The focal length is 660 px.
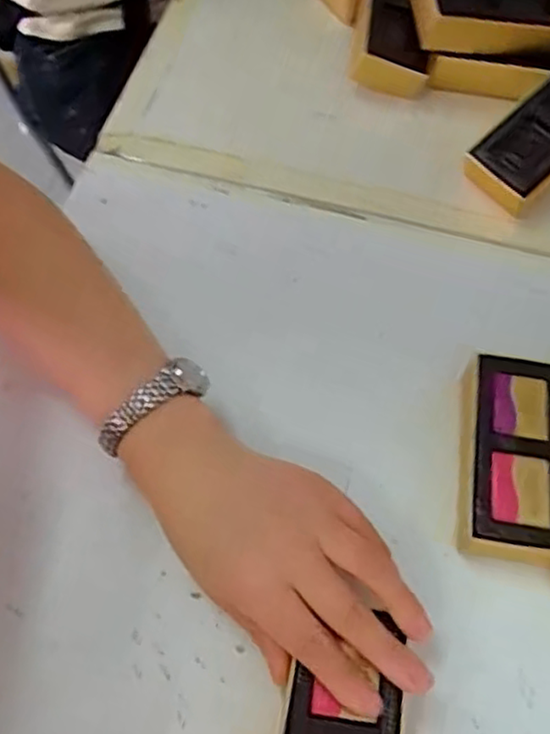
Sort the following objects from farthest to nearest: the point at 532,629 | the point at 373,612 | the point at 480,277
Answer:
the point at 480,277, the point at 532,629, the point at 373,612

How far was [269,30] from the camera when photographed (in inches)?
24.20

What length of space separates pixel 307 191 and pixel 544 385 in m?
0.221

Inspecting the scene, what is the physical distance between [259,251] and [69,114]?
0.510m

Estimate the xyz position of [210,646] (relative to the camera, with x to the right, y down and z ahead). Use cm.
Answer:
(-3.3, 14.3, 33.7)

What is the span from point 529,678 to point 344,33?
0.515 meters

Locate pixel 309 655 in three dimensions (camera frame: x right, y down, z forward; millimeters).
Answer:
(16, 132, 301)

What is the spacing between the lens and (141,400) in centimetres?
34.5

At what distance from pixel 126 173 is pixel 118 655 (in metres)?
0.327

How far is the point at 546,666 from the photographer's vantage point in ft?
1.108

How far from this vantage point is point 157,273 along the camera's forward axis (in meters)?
0.466

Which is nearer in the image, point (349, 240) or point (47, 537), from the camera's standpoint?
point (47, 537)

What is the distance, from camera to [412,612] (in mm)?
315

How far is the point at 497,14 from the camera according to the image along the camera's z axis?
50.4 cm

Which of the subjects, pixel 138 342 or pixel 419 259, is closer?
pixel 138 342

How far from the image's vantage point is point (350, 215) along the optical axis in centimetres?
48.3

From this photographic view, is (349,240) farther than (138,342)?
Yes

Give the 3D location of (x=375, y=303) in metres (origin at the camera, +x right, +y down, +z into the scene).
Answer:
(0.068, -0.043, 0.450)

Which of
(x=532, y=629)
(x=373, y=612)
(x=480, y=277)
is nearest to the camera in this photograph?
(x=373, y=612)

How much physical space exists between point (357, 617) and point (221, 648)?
0.077 metres

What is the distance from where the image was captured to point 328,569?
1.012 ft

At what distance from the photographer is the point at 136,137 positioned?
51.2cm

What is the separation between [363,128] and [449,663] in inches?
15.79
